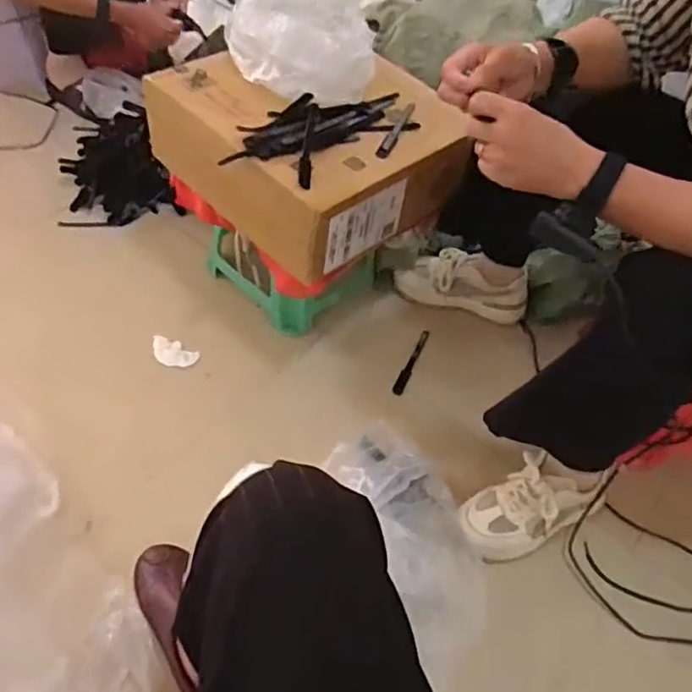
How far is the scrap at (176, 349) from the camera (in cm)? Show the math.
Edge pixels: (152, 344), (199, 358)
Real size ≈ 8.3 cm
Size in the image = √((199 − 152)² + (358 − 344)²) = 49 px
Focal length ≈ 620 px
Depth = focal length × real size / size in the image = 620 × 8.3 / 49 = 105.0 cm
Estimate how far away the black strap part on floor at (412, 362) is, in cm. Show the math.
Edge pixels: (427, 330), (395, 395)
Real size ≈ 12.7 cm
Size in the image = √((427 − 395)² + (395 − 330)²) = 72 px
Depth = focal length × real size / size in the image = 620 × 12.7 / 72 = 109.4 cm
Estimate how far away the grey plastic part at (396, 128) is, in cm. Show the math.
Edge pixels: (413, 103), (379, 158)
Real size ≈ 9.5 cm
Size in the image = √((413 − 379)² + (158 − 103)²) = 65 px
Depth = focal length × real size / size in the image = 620 × 9.5 / 65 = 90.6 cm
